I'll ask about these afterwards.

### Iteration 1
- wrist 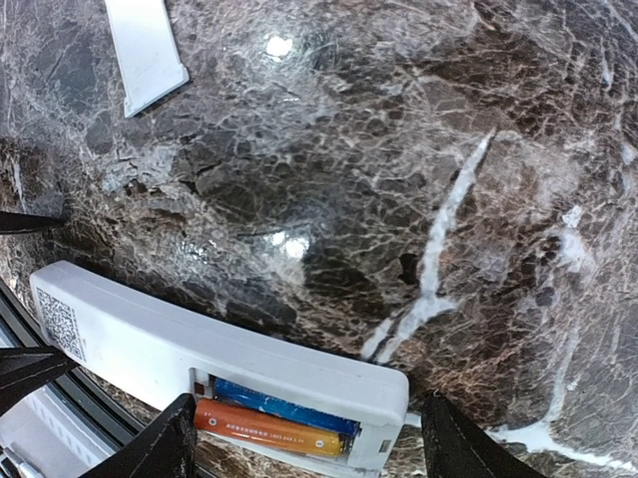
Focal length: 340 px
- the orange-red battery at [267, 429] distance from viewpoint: 85 millimeters.
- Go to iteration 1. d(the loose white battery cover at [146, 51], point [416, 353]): 125 millimeters.
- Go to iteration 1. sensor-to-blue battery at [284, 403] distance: 85 millimeters.

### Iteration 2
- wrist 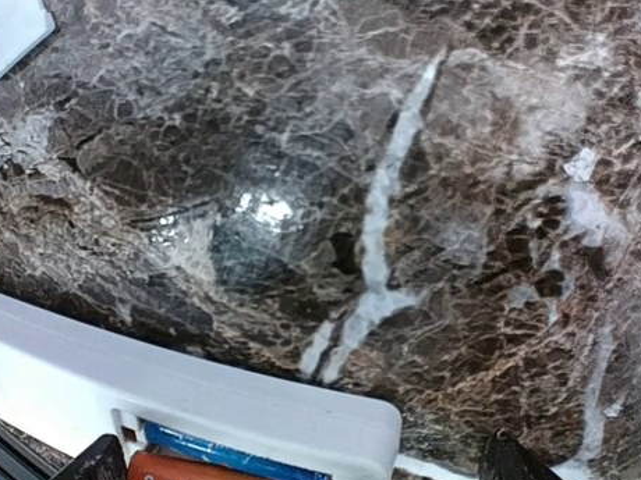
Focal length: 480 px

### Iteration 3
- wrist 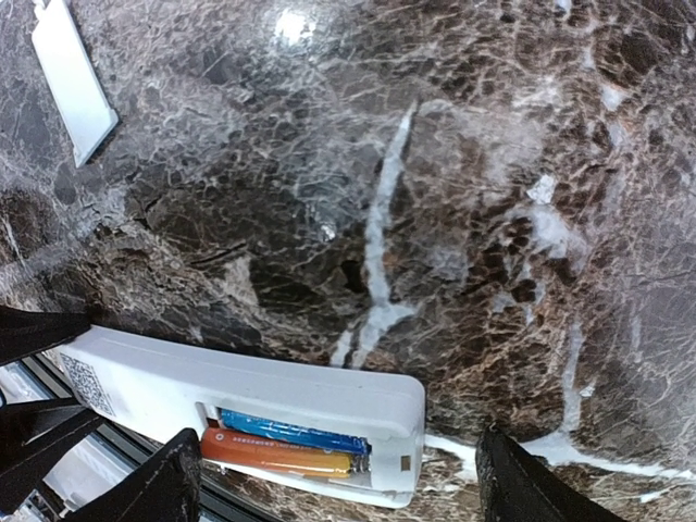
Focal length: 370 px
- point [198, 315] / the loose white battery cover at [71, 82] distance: 91 millimeters.

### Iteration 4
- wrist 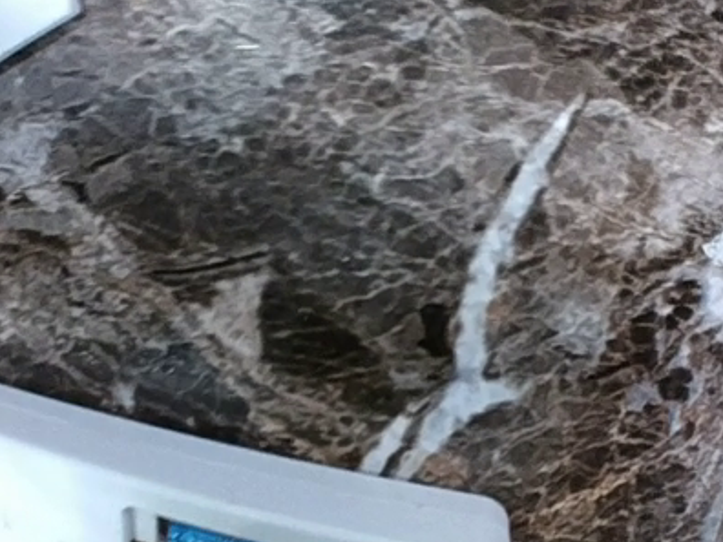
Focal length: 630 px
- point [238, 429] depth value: 107 millimeters.

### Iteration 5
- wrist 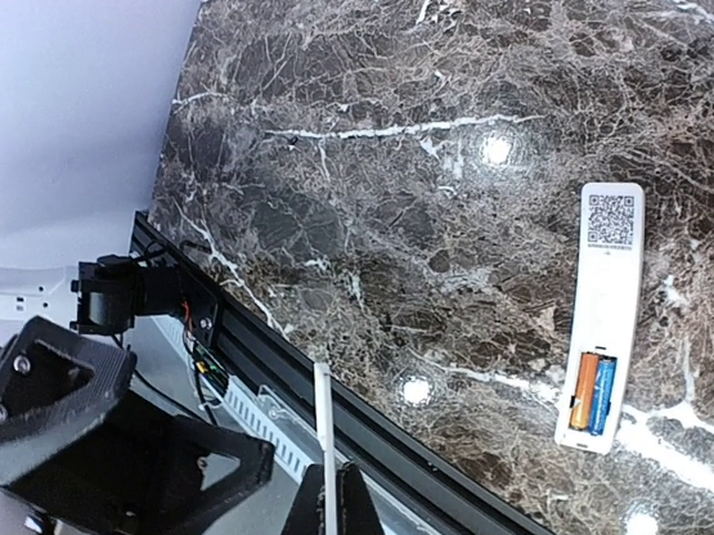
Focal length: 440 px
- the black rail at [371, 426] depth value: 341 millimeters.
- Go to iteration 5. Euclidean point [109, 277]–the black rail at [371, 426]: 312 millimeters.

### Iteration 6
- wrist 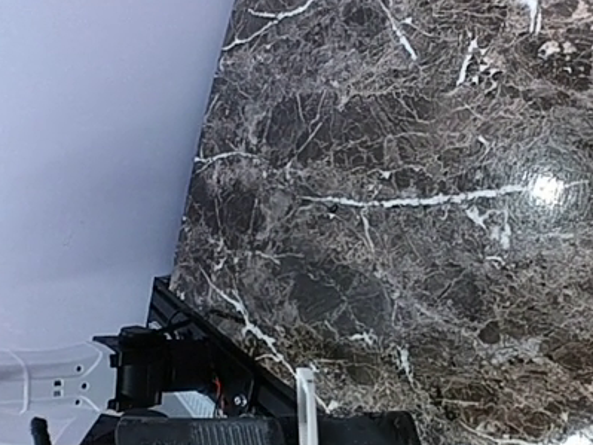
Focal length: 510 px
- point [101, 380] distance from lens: 454 millimeters.
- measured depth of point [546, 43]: 311 millimeters.
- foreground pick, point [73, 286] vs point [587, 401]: Point [587, 401].
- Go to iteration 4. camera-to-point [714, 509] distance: 91 millimeters.
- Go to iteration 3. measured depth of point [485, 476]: 86 millimeters.
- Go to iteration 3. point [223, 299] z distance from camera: 104 millimeters.
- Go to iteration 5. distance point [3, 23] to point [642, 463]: 796 millimeters.
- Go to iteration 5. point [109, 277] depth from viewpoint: 423 millimeters.
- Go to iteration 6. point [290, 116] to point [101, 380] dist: 332 millimeters.
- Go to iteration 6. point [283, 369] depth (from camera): 491 millimeters.
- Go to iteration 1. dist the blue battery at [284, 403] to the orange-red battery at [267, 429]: 10 millimeters.
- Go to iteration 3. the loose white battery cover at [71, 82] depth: 92 millimeters.
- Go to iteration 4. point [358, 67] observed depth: 91 millimeters.
